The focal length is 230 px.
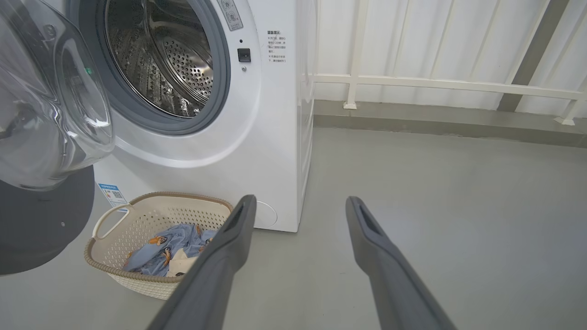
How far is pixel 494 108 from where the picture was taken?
118.3cm

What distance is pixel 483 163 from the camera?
0.902 metres

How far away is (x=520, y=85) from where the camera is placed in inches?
40.33

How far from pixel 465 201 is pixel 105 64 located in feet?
3.344

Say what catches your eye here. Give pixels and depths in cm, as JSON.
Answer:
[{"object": "white railing", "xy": [437, 84], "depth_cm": 105.8}]

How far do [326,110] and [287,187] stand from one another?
0.735 meters

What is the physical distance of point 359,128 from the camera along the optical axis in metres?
1.154

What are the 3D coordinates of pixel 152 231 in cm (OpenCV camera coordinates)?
(-36.7, 17.5, 59.1)

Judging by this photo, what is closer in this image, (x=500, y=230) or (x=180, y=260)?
(x=180, y=260)

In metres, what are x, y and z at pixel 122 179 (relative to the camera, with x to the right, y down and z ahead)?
(-0.450, 0.039, 0.592)

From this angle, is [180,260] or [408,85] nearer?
[180,260]

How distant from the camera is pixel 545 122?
105.0cm

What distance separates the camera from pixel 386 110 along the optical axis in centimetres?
119.0

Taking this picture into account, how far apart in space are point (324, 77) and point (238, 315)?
998 millimetres

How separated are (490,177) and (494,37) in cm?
64.2

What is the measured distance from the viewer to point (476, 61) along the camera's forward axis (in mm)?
990

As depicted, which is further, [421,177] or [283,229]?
[421,177]

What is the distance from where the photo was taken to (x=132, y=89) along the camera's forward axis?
503 millimetres
